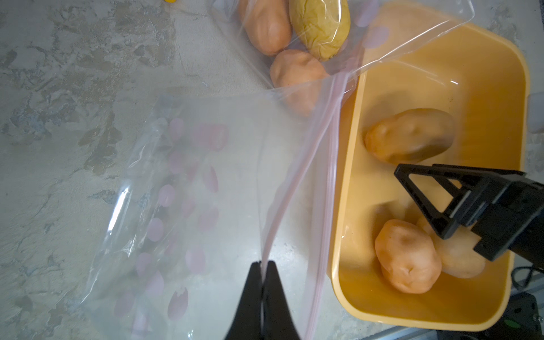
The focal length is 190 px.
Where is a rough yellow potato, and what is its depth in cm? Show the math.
Pixel: (320, 18)
Edges: (294, 30), (349, 30)
Size in the image = 349 - 294 = 55 px
True size ≈ 6.0 cm
Depth = focal length × true size / size in the image = 190 × 6.0 / 55 = 20.7 cm
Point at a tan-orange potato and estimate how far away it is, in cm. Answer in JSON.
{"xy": [295, 67], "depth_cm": 22.2}
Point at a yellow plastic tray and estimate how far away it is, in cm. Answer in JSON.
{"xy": [465, 76], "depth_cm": 31.0}
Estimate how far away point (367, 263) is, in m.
0.285
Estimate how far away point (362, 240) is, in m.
0.286
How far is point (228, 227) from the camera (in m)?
0.258
